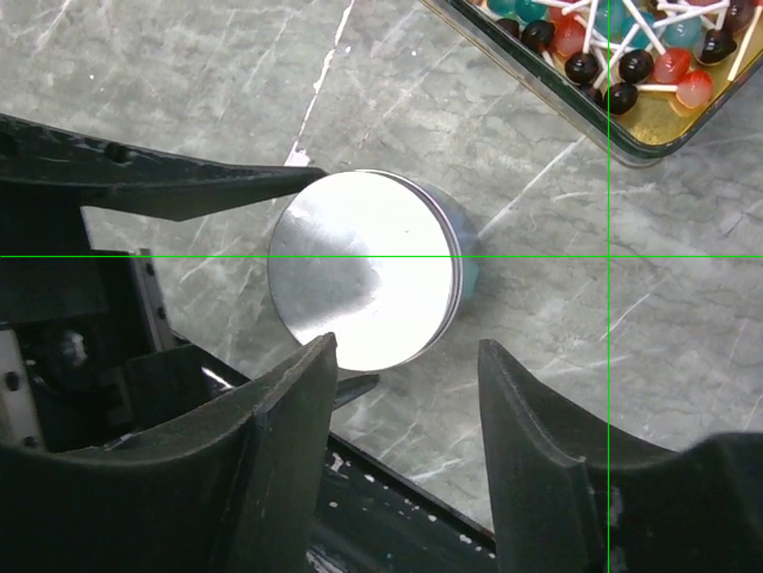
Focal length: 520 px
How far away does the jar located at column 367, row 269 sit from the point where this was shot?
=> 0.209 m
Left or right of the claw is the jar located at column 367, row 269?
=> left
